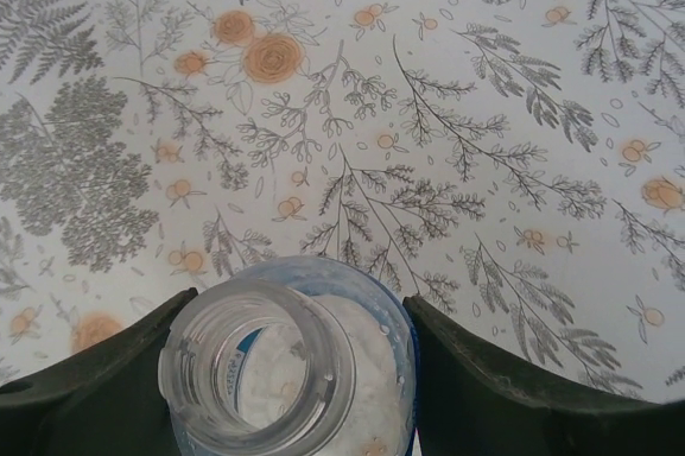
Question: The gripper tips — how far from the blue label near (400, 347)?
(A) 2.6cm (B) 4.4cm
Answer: B

